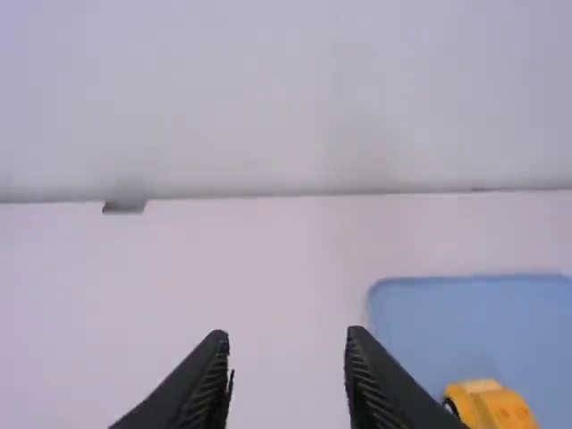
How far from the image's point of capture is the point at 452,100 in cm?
47.9

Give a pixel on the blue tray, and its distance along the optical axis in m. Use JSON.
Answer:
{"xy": [421, 314], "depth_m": 0.413}

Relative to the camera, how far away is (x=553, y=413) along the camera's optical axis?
336mm

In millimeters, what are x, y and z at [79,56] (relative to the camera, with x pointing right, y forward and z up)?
(-257, 431, 201)

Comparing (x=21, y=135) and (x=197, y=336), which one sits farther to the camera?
(x=21, y=135)

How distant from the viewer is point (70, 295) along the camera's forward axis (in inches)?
17.17

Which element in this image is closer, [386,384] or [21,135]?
[386,384]

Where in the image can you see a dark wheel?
(451,407)

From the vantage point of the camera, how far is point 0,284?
447 mm

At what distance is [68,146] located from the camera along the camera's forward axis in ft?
1.703

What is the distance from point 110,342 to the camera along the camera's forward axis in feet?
1.286

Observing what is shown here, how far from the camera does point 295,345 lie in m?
0.389

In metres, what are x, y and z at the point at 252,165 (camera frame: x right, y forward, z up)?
(-0.054, 0.549, 0.083)

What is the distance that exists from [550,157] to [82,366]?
2.327ft

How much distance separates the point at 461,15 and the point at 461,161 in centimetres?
21.9

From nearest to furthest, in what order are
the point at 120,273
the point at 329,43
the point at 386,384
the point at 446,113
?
the point at 386,384 → the point at 329,43 → the point at 120,273 → the point at 446,113

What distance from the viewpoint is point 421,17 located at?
40.6 centimetres

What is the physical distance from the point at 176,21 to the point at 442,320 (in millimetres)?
468

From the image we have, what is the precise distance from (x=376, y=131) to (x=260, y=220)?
0.704ft
